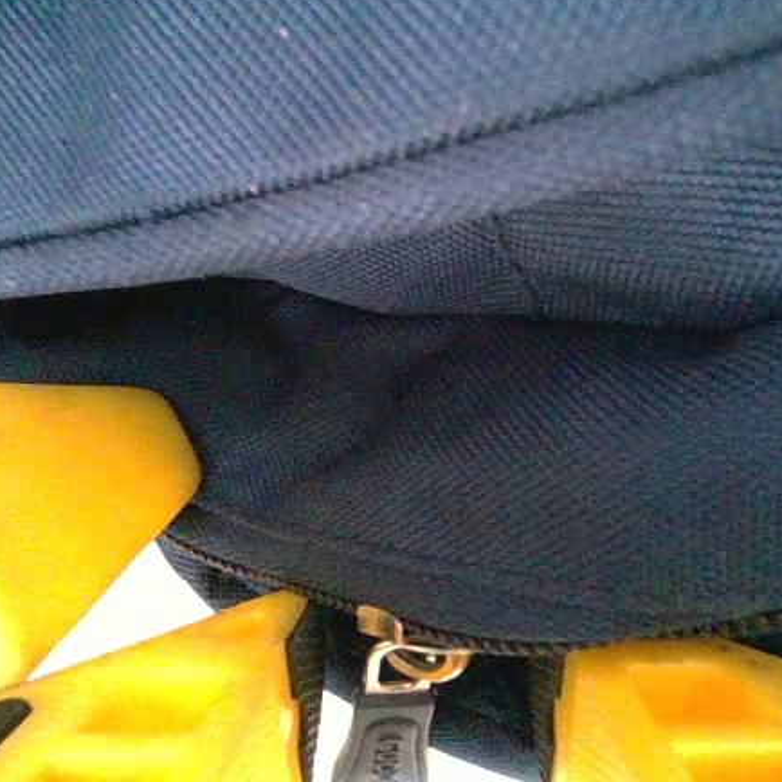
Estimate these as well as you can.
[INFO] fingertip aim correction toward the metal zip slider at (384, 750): left: 0.005 m / down: 0.006 m
